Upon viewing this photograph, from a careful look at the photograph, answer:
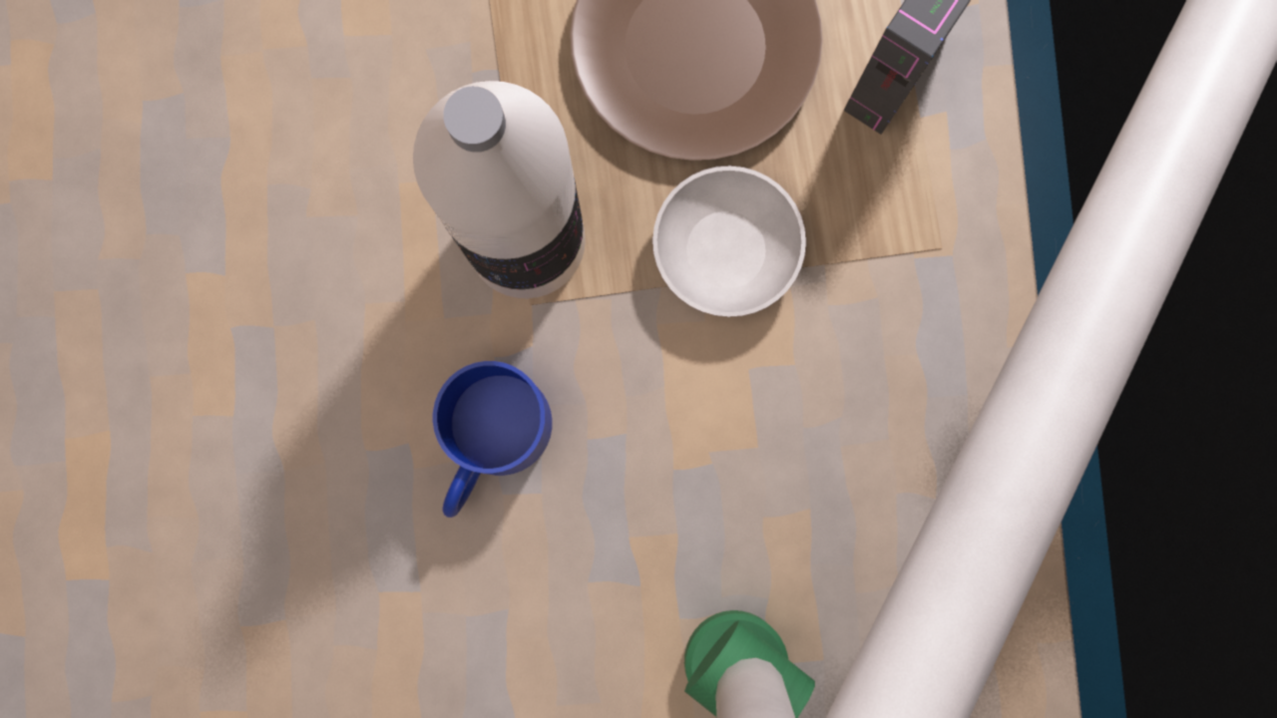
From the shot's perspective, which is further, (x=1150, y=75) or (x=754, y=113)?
(x=754, y=113)

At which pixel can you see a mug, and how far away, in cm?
(489, 425), 94.1 cm

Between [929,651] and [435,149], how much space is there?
39.9 centimetres

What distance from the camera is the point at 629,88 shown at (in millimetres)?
964

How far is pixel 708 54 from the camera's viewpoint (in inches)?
38.21

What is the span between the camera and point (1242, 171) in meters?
1.20

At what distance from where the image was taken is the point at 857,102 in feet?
3.08

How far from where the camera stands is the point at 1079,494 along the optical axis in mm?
1619

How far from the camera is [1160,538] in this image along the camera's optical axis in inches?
56.98

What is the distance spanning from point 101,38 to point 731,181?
0.49 metres

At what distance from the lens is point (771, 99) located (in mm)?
958

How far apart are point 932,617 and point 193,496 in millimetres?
663

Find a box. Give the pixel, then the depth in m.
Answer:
(902, 59), 0.827 m

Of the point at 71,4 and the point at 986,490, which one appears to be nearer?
the point at 986,490

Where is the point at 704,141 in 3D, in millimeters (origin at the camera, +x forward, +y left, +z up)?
(951, -49, 161)

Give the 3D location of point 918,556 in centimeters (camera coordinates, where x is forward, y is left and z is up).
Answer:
(44.4, -9.7, -6.8)

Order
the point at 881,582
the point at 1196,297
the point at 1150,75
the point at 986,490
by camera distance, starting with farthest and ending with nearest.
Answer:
the point at 1196,297, the point at 881,582, the point at 1150,75, the point at 986,490

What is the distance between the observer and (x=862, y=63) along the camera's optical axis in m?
0.97

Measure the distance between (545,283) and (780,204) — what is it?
18.1 cm
